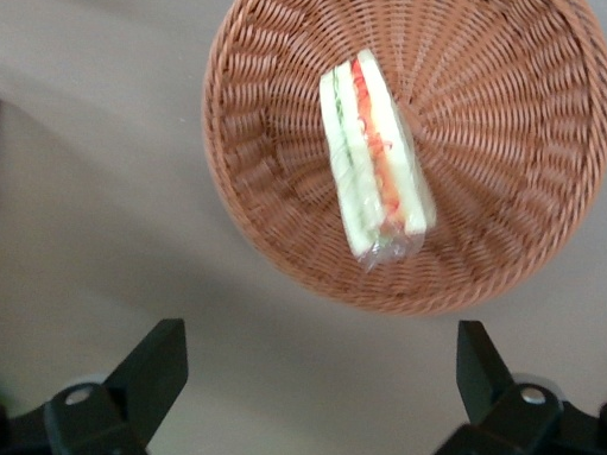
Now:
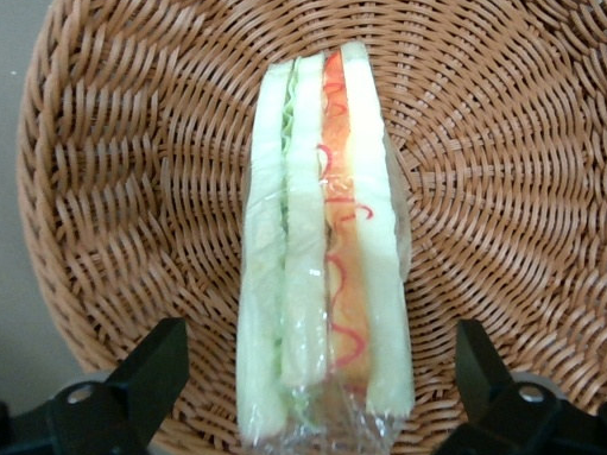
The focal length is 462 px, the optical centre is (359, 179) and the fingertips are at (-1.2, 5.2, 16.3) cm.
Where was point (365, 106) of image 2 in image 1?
[377, 88]
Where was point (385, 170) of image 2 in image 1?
[394, 122]
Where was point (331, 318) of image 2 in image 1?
[382, 197]
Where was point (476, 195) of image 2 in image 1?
[462, 118]
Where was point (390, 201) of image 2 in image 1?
[400, 137]
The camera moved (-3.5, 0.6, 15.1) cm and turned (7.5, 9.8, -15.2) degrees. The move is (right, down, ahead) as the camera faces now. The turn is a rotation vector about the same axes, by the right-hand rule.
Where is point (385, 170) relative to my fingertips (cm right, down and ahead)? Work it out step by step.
Match in image 1: (394, 122)
Lens distortion: small
With the camera's turn undone = (394, 122) rotated by (-7.5, -9.8, 15.2) degrees = (321, 183)
Shift in x = 321 - 385 = -64 px
Pixels from centre = 321 - 359 = -38 px
Depth = (focal length · move right - pixels from centre · move ahead) / shift = (462 · (-3.5) - (-38) · 15.1) / (-64) = (-1617 - (-573.8)) / (-64) = -1043.2 / (-64) = 16.3 cm
Right of the camera = (x - centre x) · depth / focal length = (385 - 359) · 16.3 / 462 = 0.9 cm
Down from the camera = (y - centre y) · depth / focal length = (170 - 179) · 16.3 / 462 = -0.3 cm
From the fingertips = (right, down, depth) - fingertips = (0.9, -0.3, 16.3) - (-1.2, 5.2, 16.3) = (2.1, -5.5, 0.0) cm
Would closing now pinch that exact spot? no
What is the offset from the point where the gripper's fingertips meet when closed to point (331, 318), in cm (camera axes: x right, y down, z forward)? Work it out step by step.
Match in image 1: (382, 197)
Lens distortion: small
With the camera's turn undone = (382, 197) rotated by (-7.5, -9.8, 15.2) degrees = (289, 253)
Shift in y = 253 - 318 = -65 px
Pixels from centre = 253 - 179 = 74 px
Depth = (focal length · move down - pixels from centre · move ahead) / shift = (462 · 0.6 - 74 · 15.1) / (-65) = (277.2 - 1117.4) / (-65) = -840.2 / (-65) = 12.9 cm
Right of the camera = (x - centre x) · depth / focal length = (331 - 359) · 12.9 / 462 = -0.8 cm
Down from the camera = (y - centre y) · depth / focal length = (318 - 179) · 12.9 / 462 = 3.9 cm
From the fingertips = (right, down, depth) - fingertips = (-0.8, 3.9, 12.9) - (-1.2, 5.2, 16.3) = (0.4, -1.3, -3.4) cm
Would closing now pinch that exact spot? no
